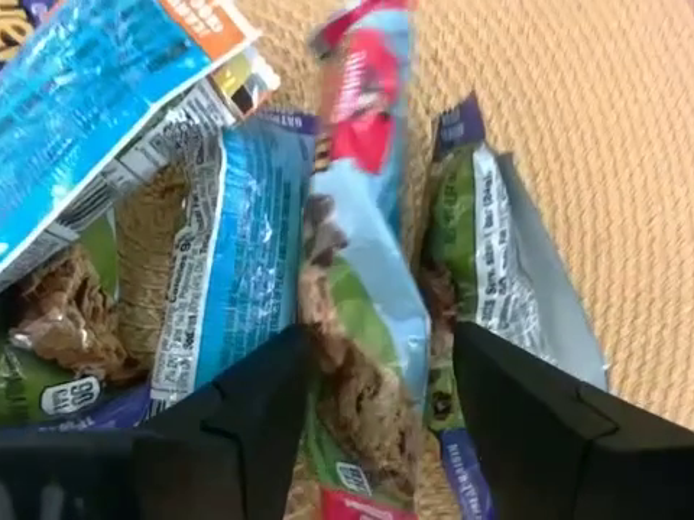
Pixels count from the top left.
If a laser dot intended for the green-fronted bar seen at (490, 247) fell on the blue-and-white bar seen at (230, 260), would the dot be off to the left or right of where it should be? Left.
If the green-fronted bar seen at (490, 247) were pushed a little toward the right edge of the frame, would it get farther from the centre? Yes.
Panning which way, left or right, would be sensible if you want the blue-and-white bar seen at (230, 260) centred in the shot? Left.
